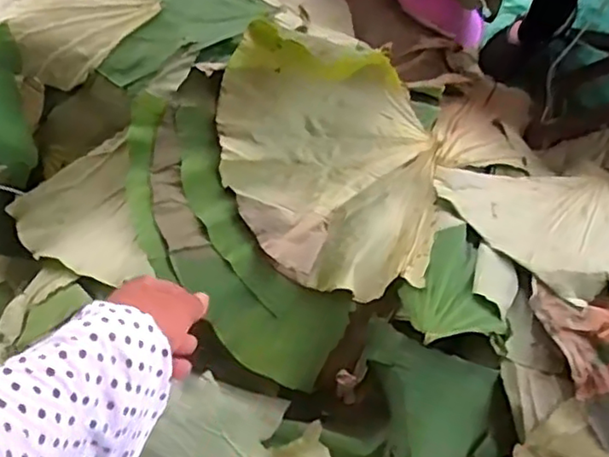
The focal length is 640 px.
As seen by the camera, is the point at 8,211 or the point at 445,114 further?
the point at 445,114

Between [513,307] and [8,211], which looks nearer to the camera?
[513,307]

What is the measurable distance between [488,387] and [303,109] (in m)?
0.404

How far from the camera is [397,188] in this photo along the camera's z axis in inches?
32.00

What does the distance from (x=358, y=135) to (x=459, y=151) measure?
0.506 feet

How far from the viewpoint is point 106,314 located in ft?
1.363

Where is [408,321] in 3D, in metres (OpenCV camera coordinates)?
(0.117, 0.103, 0.711)

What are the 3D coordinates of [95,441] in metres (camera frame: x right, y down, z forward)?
(-0.130, 0.132, 0.394)

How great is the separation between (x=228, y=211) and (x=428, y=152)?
0.280 m

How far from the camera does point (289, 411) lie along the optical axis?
775mm

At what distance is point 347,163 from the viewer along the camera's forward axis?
810 mm

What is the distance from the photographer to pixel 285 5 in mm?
915

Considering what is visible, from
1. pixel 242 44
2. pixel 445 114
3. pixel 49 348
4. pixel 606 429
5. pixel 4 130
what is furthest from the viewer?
pixel 445 114

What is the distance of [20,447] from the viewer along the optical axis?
32.6 cm

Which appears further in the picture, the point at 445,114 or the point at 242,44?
the point at 445,114

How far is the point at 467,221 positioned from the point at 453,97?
27.9 centimetres

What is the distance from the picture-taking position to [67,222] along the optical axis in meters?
0.809

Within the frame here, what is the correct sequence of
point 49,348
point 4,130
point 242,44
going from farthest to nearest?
1. point 4,130
2. point 242,44
3. point 49,348

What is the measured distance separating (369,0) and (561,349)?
1.991 feet

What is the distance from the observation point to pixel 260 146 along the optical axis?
793 millimetres

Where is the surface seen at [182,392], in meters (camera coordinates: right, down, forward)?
(-0.138, 0.186, 0.720)

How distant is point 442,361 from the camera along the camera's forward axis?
0.675 m

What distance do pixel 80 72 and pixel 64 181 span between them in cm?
14.2
